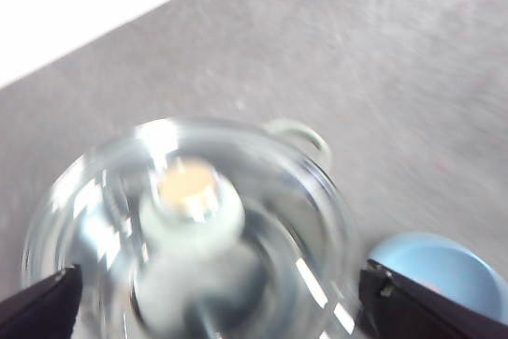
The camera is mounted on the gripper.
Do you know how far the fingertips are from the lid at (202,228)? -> About 174 mm from the lid at (202,228).
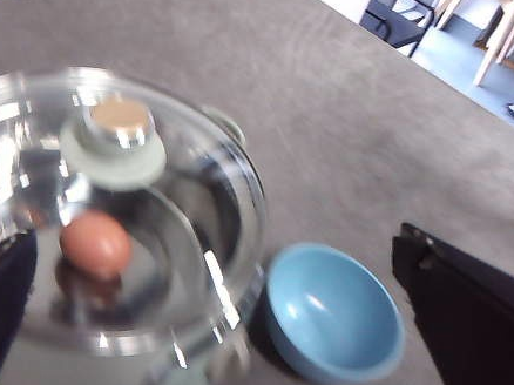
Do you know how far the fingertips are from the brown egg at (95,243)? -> About 310 mm from the brown egg at (95,243).
